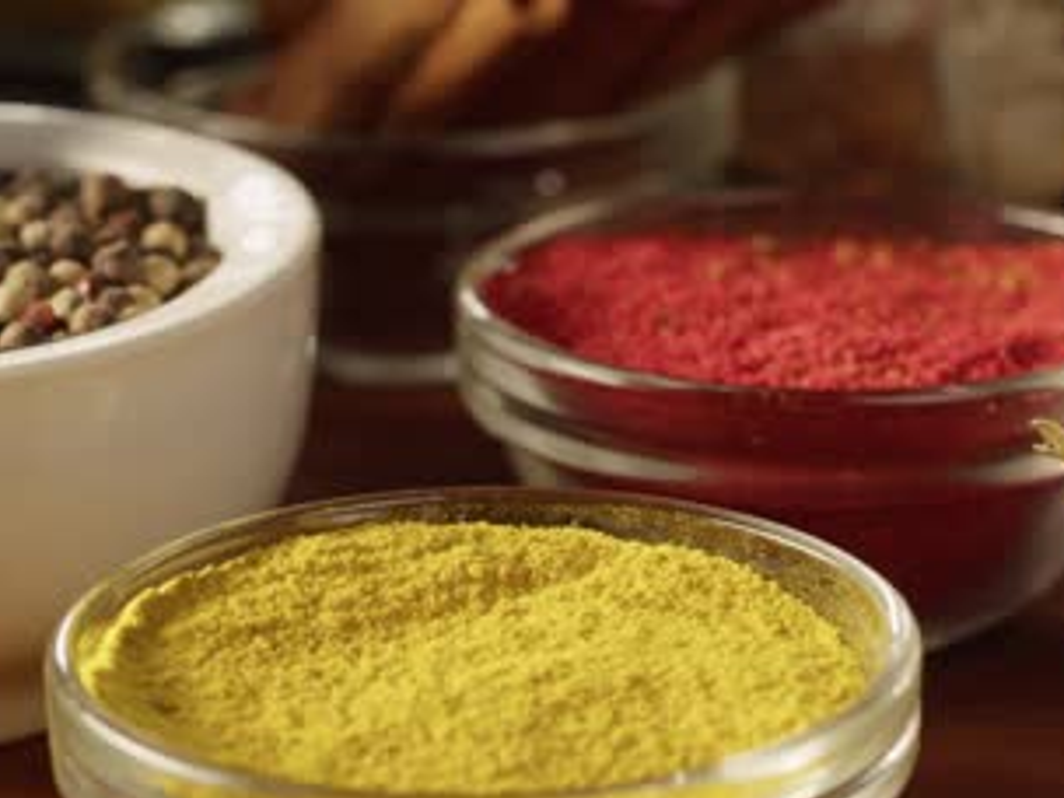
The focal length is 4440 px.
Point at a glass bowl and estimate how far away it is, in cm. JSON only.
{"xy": [831, 442], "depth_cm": 47.7}
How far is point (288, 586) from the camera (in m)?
0.434
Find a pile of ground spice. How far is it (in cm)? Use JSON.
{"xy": [470, 663], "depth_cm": 41.9}
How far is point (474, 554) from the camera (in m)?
0.442
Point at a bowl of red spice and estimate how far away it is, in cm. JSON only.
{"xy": [824, 372], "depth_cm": 48.7}
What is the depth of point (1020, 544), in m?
0.495
